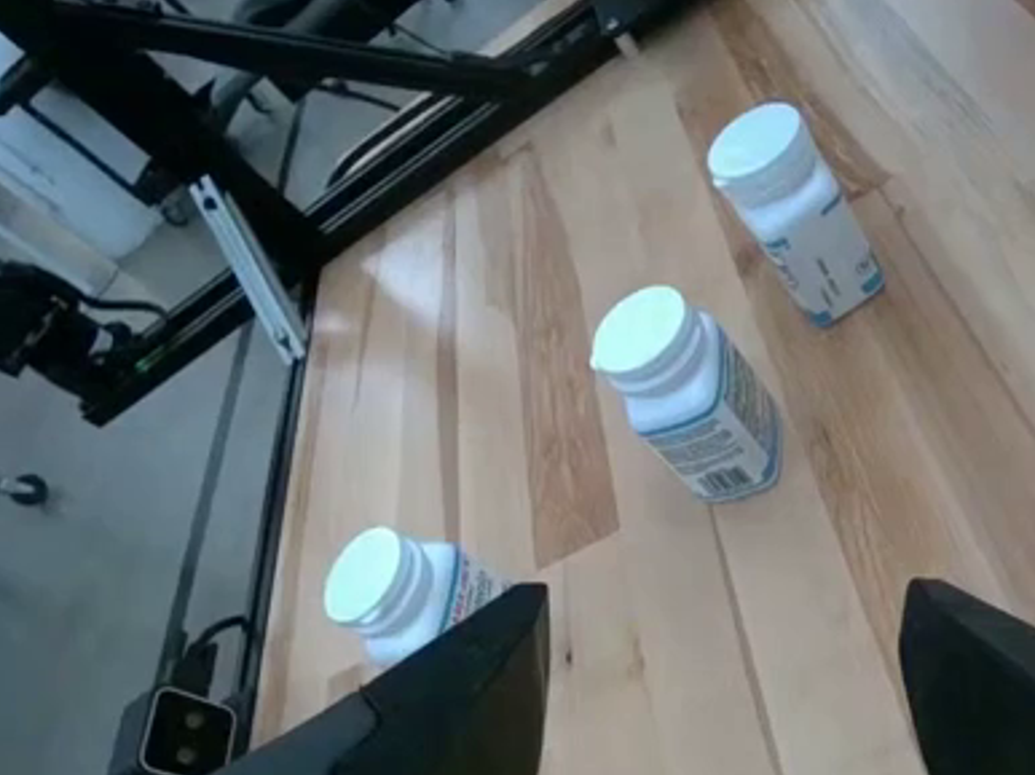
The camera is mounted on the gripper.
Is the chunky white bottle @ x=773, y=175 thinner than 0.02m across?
No.
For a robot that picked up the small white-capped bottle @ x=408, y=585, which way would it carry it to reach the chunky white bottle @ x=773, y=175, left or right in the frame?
Right.
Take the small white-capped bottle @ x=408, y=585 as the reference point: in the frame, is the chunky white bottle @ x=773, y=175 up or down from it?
Up.
